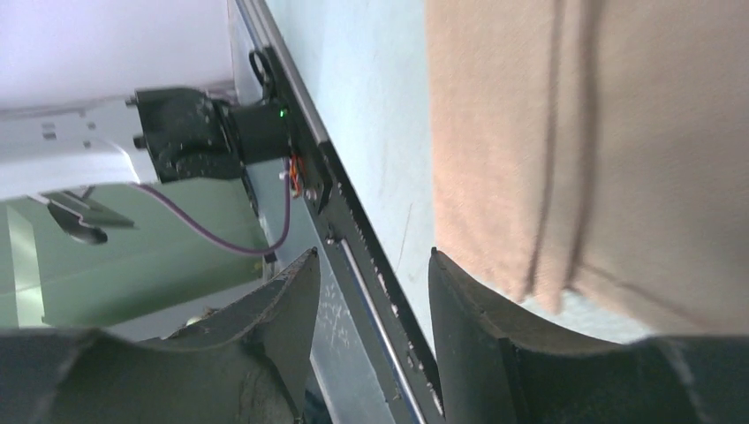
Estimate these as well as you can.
(1) By how much, and which way, is the cloth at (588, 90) off to the side of the gripper? Tell me briefly.
Solution: Roughly 2.8 inches to the right for the cloth.
(2) i need the depth for the cloth
Answer in a sentence.
Solution: It's 4.8 inches away.
